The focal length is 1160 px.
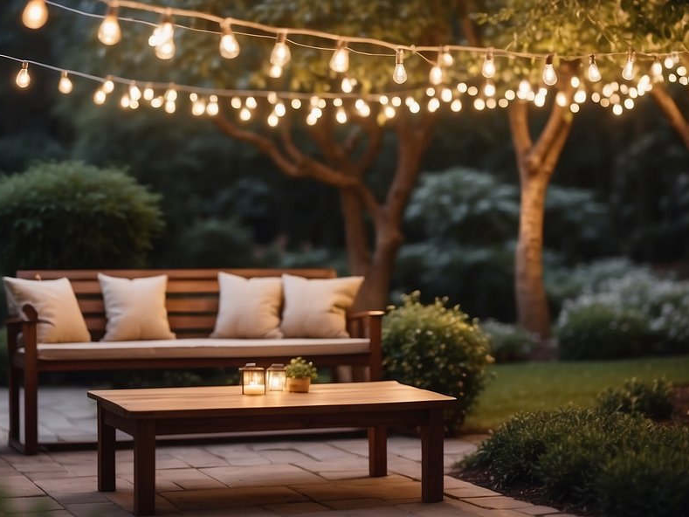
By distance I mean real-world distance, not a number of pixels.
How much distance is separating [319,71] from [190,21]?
1.30 meters

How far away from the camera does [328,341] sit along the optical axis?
7.06 m

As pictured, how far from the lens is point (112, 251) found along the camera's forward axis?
29.5 ft

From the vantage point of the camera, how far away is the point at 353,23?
1017cm

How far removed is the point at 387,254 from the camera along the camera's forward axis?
12212mm

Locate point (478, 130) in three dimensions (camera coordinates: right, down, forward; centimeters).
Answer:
(195, -188, 1709)

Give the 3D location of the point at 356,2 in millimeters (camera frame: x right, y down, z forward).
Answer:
(106, -2202, 9936)

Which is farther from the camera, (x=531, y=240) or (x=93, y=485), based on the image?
(x=531, y=240)

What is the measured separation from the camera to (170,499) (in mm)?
5312

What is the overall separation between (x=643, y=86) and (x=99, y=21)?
6.70 meters

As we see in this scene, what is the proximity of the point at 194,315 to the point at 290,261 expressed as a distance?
7.84m

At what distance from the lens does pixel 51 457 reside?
20.9ft

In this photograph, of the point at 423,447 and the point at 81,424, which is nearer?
the point at 423,447

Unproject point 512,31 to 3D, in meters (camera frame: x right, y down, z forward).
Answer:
(1.21, -1.63, 8.39)

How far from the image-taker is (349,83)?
7378 mm

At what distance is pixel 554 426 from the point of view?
568cm

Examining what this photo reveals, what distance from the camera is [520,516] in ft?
16.2

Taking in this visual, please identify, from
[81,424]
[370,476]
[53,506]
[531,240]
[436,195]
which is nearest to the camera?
[53,506]

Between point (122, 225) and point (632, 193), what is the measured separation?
11.9 metres

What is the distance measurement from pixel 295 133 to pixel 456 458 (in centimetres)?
1096

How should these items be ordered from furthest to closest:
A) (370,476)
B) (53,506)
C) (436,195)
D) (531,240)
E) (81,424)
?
(436,195)
(531,240)
(81,424)
(370,476)
(53,506)

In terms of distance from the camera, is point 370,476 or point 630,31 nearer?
point 370,476

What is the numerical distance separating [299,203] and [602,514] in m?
14.3
